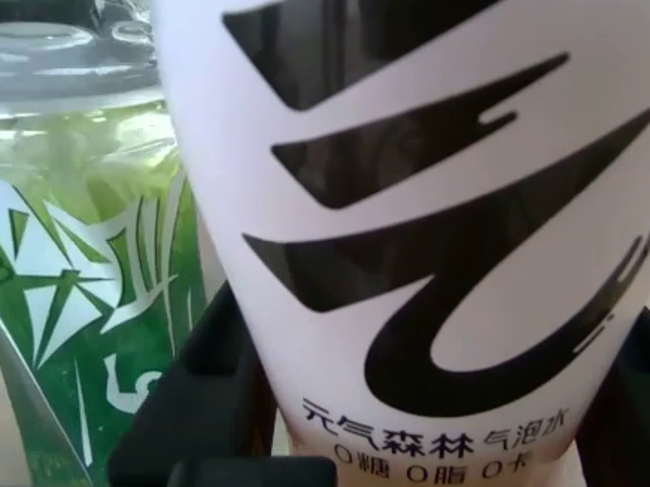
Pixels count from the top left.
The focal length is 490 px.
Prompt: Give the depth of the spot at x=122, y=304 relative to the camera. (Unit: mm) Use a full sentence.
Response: Measured from the camera, the spot at x=122, y=304 is 133 mm away.

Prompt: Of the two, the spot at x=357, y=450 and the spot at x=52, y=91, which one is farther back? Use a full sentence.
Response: Seen from the camera, of the spot at x=357, y=450 and the spot at x=52, y=91 the further one is the spot at x=52, y=91.

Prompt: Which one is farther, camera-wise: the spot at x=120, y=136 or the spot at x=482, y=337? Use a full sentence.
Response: Given the spot at x=120, y=136 and the spot at x=482, y=337, the farther one from the lens is the spot at x=120, y=136.

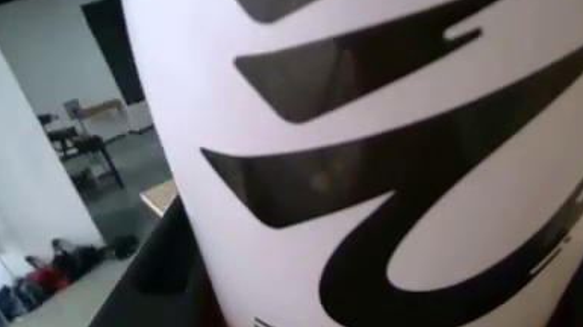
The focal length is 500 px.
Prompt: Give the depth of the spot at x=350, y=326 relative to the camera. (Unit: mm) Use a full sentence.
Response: Measured from the camera, the spot at x=350, y=326 is 68 mm away.

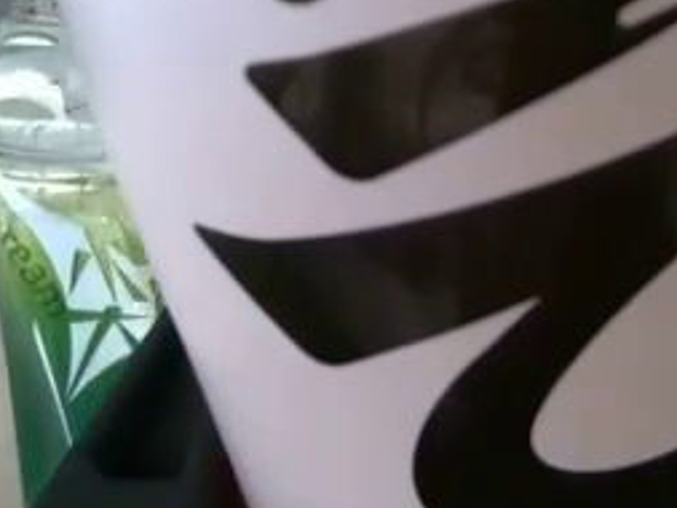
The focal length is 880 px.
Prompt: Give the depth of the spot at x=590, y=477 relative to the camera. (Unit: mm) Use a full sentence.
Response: Measured from the camera, the spot at x=590, y=477 is 64 mm away.

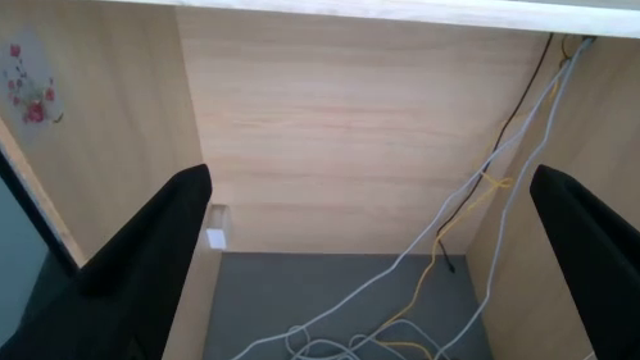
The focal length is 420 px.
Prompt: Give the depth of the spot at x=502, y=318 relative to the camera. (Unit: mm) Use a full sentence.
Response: Measured from the camera, the spot at x=502, y=318 is 991 mm away.

